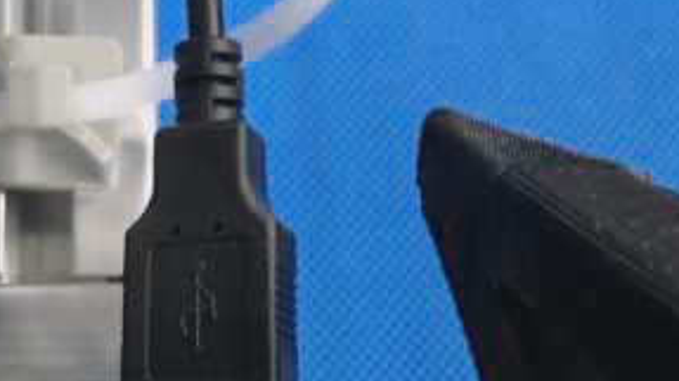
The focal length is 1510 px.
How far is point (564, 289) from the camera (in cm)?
11.1
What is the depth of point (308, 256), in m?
0.209
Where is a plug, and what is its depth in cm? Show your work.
Position in the image: (211, 259)
Opposite edges: (124, 331), (294, 331)
Size in the image = 294 - 124 = 170 px
True size ~ 1.6 cm
Depth = focal length * true size / size in the image = 1510 * 1.6 / 170 = 14.2 cm
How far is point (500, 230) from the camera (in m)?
0.127
